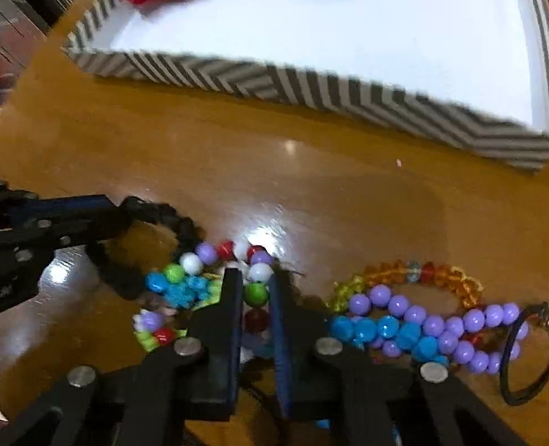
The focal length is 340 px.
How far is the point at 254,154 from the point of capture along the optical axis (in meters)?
0.18

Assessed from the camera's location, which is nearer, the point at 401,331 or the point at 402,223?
the point at 401,331

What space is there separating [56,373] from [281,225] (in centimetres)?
16.8

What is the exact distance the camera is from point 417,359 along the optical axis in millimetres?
123

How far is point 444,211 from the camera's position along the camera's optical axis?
14.8 centimetres

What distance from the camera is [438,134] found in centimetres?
14.9

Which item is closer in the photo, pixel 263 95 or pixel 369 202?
pixel 369 202

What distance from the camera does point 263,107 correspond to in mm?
187

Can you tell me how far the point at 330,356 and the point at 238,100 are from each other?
162mm

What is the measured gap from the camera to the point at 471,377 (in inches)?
4.84

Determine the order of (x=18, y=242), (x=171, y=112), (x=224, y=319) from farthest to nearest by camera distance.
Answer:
(x=171, y=112)
(x=18, y=242)
(x=224, y=319)

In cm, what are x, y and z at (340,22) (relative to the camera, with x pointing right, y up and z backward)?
(4.5, 12.9, -19.1)

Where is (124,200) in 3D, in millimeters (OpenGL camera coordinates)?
(-84, 11, -179)

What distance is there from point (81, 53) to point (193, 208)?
15.1 centimetres

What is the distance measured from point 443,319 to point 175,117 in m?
0.19

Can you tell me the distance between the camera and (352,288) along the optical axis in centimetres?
14.4

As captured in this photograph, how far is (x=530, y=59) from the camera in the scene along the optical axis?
152mm

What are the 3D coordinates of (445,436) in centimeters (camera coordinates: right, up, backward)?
(3.1, -3.9, -4.8)

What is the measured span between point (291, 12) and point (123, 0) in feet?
0.52

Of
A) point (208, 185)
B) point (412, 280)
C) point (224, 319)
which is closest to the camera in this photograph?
point (224, 319)

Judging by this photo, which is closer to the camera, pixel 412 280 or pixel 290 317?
pixel 290 317

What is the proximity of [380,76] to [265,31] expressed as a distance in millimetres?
85

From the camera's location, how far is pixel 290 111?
18.2cm
